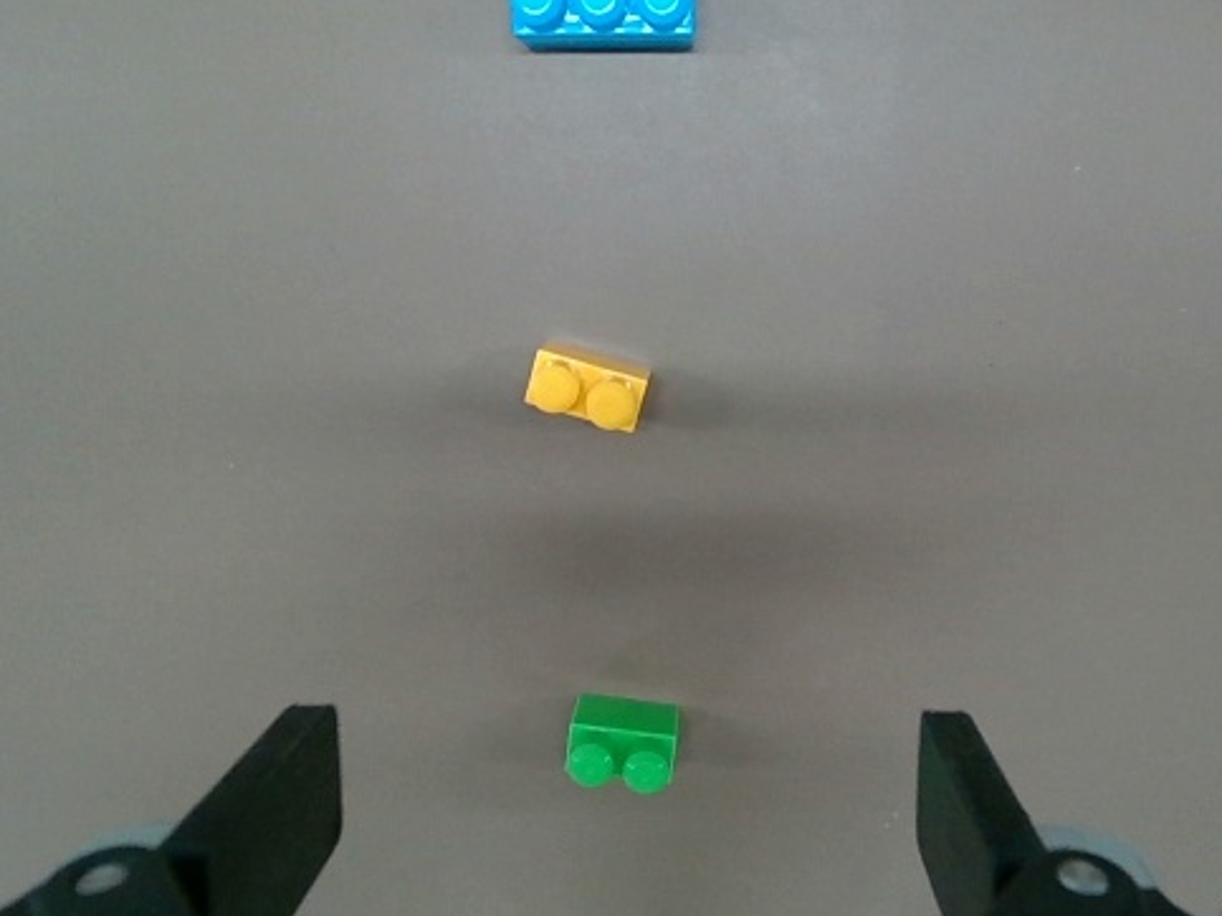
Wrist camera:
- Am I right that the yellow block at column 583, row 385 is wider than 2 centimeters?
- Yes.
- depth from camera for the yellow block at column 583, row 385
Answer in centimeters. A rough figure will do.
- Roughly 53 centimeters from the viewpoint.
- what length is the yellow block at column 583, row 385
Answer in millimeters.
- close to 60 millimeters
